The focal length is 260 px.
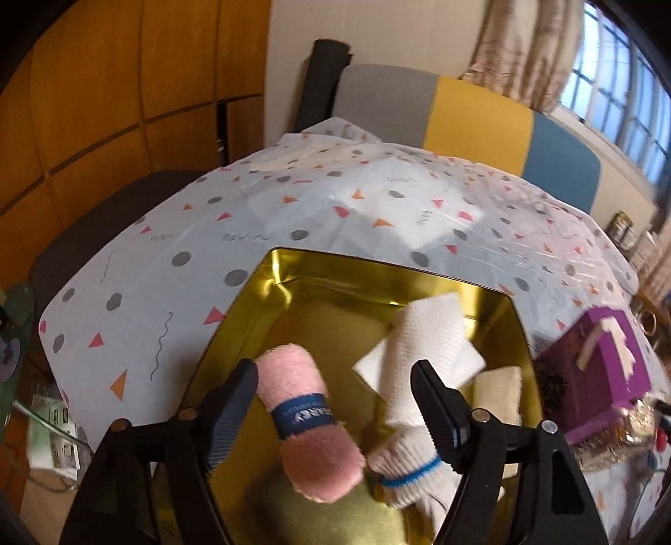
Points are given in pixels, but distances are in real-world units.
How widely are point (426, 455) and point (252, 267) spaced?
286 millimetres

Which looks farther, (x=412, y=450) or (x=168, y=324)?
(x=168, y=324)

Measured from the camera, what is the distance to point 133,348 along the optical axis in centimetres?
22.0

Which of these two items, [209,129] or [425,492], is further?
[209,129]

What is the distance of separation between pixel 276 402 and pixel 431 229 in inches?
14.56

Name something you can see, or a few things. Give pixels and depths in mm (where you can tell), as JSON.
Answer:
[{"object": "cream cloth", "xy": [499, 390], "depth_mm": 182}, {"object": "gold tin", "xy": [293, 289], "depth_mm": 296}, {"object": "blue band", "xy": [305, 424]}, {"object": "blue cuff", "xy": [407, 465], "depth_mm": 133}, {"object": "purple box", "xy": [595, 361]}]

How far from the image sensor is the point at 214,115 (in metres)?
0.84

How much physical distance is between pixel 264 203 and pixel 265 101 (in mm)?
1170

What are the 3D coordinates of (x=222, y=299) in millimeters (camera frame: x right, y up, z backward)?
(-130, -8, -282)

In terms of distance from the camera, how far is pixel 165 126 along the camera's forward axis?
651 mm

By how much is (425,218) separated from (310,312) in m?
0.29

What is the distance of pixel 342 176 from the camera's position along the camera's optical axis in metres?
0.48

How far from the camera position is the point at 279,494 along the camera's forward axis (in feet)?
0.49

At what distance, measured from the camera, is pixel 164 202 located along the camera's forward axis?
455mm

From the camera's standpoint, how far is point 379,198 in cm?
44.4

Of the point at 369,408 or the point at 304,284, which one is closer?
the point at 369,408

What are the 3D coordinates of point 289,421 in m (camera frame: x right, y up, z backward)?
(-0.030, -0.088, -0.160)

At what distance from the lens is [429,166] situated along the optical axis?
0.67m
